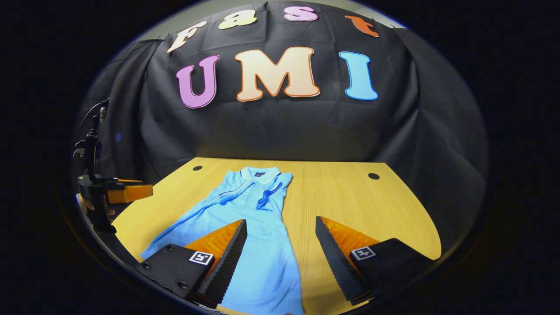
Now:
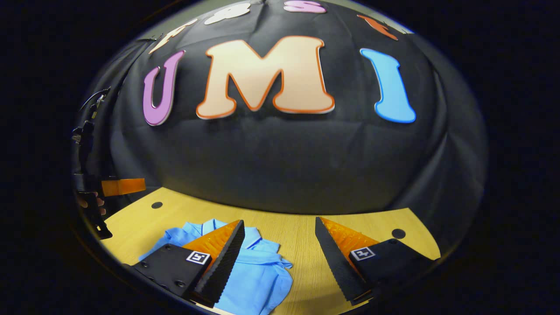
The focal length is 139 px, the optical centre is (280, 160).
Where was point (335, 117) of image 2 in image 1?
[320, 98]
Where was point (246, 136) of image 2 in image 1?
[269, 111]
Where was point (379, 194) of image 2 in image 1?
[356, 147]
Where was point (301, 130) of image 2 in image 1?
[301, 106]
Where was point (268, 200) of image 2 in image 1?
[283, 150]
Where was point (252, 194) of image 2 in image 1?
[272, 147]
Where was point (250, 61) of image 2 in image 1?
[268, 65]
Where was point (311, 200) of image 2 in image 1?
[310, 149]
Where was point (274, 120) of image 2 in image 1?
[285, 101]
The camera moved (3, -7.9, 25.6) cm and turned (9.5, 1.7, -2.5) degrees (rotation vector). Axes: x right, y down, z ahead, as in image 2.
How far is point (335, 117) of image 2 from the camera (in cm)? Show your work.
Same point in image 1: (320, 98)
Lens distortion: too large to triangulate
Depth by eye ≈ 29.7 cm
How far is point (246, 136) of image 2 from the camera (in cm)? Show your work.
Same point in image 1: (269, 111)
Lens distortion: too large to triangulate
Depth by eye ≈ 33.6 cm
